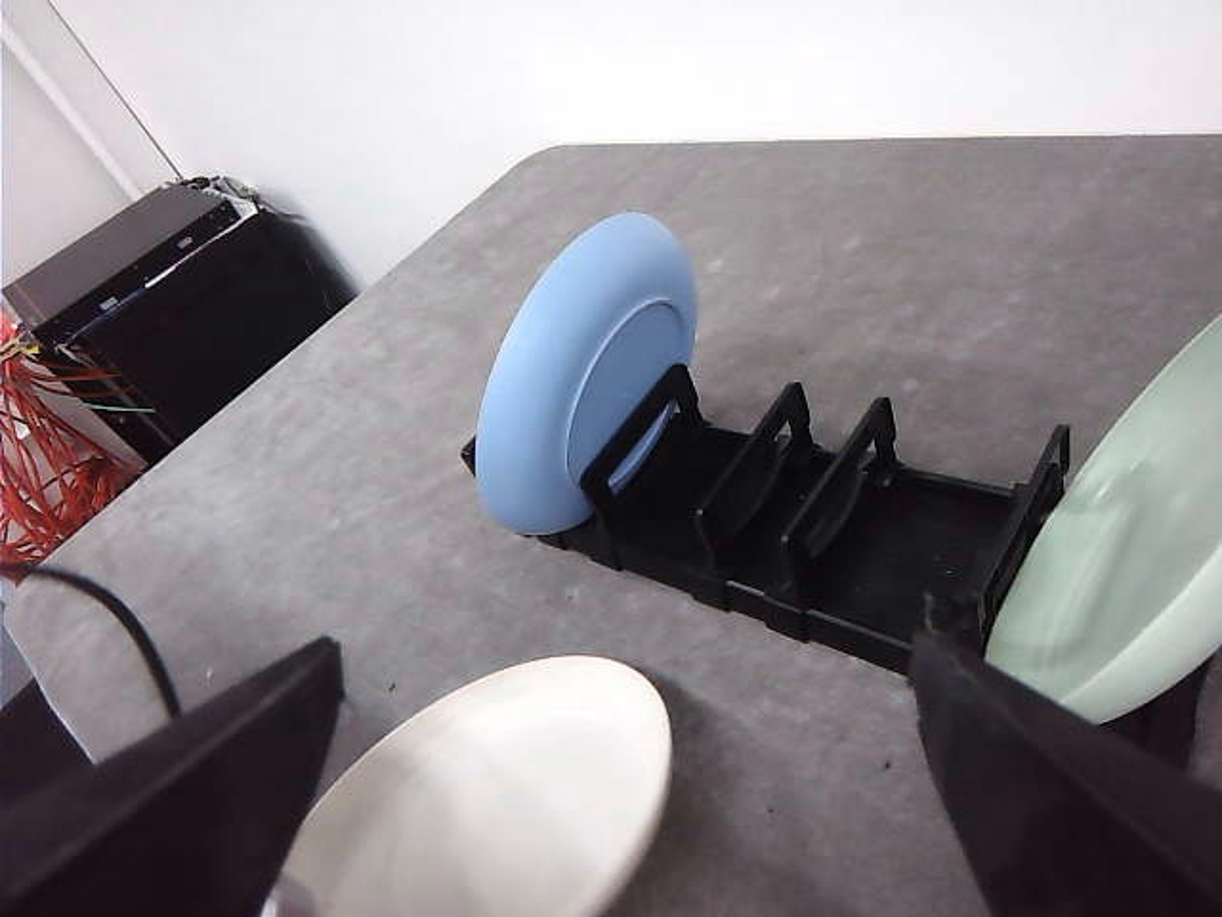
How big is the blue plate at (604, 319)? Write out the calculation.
Physical size ≈ 18.5 cm
Edges: (489, 513), (669, 233)
Apparent size = √((669 - 489)² + (513 - 233)²) = 333 px
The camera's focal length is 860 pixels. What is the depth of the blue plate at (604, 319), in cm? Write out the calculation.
Distance = focal length · physical size / apparent size = 860 · 18.5 / 333 = 47.8 cm
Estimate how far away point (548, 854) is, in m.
0.418
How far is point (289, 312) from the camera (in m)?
1.761
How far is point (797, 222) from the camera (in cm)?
75.0
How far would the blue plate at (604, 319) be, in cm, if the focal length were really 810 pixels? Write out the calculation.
Distance = focal length · physical size / apparent size = 810 · 18.5 / 333 = 45.0 cm
